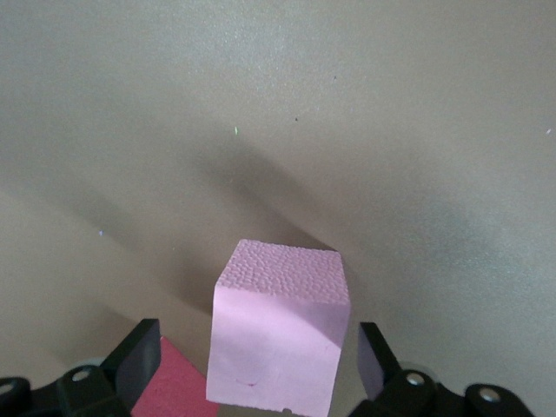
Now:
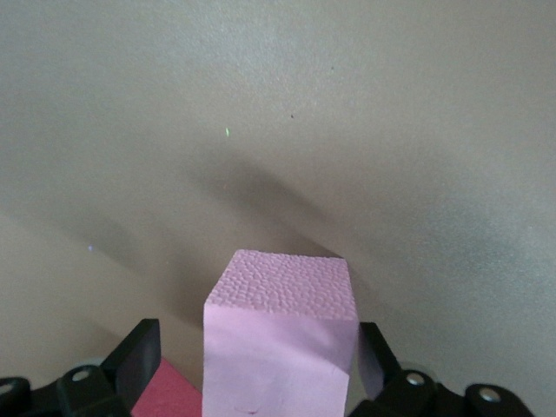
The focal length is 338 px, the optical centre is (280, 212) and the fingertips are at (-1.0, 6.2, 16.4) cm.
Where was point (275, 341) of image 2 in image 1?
[277, 321]
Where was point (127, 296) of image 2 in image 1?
[134, 279]
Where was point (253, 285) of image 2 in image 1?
[257, 271]
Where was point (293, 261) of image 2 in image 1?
[292, 251]
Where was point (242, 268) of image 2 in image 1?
[246, 255]
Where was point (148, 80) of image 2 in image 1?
[164, 79]
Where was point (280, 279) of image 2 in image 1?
[281, 267]
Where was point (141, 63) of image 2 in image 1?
[158, 63]
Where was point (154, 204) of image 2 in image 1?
[163, 194]
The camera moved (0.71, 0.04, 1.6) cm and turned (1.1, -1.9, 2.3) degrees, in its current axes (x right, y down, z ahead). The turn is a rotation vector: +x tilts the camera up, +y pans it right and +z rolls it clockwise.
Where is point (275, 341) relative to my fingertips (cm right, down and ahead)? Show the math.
Match in image 1: (277, 321)
Lens distortion: small
With the camera's turn undone = (277, 321) rotated by (-1.1, 1.9, -2.3) degrees = (293, 328)
Disparity in x = 293 - 275 = 18 px
Pixels from centre = 293 - 280 = 13 px
Depth = (focal length * move right - pixels from centre * move ahead) / disparity = (338 * 0.71 - 13 * 1.6) / 18 = (239.98 - 20.8) / 18 = 219.18 / 18 = 12.2 cm
Right of the camera = (x - centre x) * depth / focal length = (275 - 280) * 12.2 / 338 = -0.2 cm
Down from the camera = (y - centre y) * depth / focal length = (341 - 212) * 12.2 / 338 = 4.7 cm
Offset = (right, down, depth) - fingertips = (-0.2, 4.7, 12.2) - (-1.0, 6.2, 16.4) = (0.8, -1.5, -4.2) cm
Between the fingers? no
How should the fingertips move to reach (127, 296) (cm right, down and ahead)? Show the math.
Match in image 1: (134, 279)
Lens distortion: small
With the camera's turn undone = (134, 279) rotated by (-1.1, 1.9, -2.3) degrees = (149, 290)
Disparity in x = 149 - 127 = 22 px
Pixels from centre = 149 - 280 = -131 px
Depth = (focal length * move right - pixels from centre * move ahead) / disparity = (338 * 0.71 - (-131) * 1.6) / 22 = (239.98 - (-209.6)) / 22 = 449.58 / 22 = 20.4 cm
Right of the camera ≈ -9.4 cm
Down from the camera ≈ 5.2 cm
Offset = (right, down, depth) - fingertips = (-9.4, 5.2, 20.4) - (-1.0, 6.2, 16.4) = (-8.4, -1.0, 4.0) cm
Between the fingers? no
